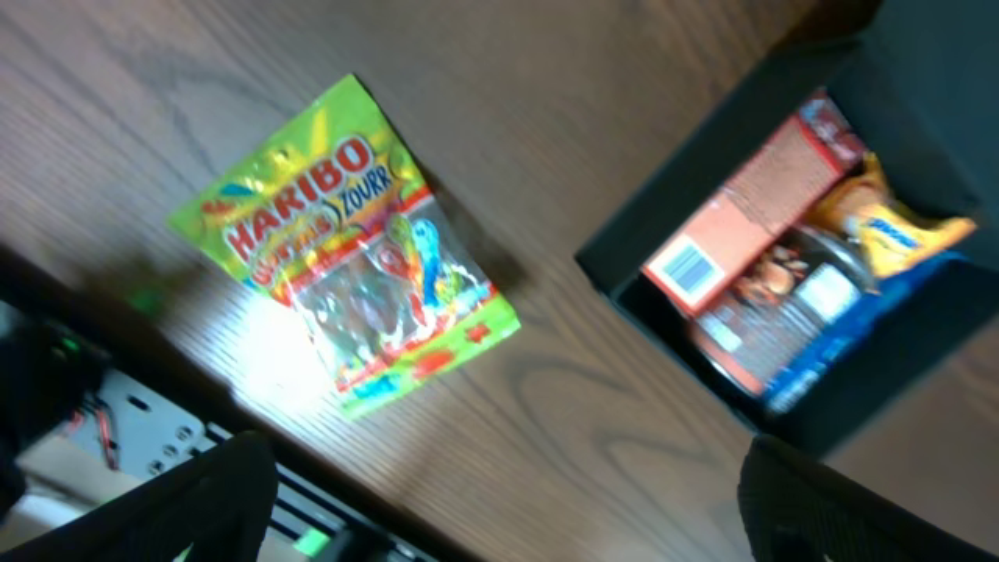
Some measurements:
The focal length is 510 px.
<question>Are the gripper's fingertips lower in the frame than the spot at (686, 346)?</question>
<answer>yes</answer>
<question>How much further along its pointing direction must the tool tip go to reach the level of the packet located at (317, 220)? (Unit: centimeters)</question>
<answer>22.3</answer>
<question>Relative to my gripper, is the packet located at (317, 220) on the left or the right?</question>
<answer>left</answer>
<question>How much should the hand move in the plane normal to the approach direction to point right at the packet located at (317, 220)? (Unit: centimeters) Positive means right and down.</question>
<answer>[-11.4, 3.1]</answer>
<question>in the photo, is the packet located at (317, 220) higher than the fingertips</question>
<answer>yes</answer>
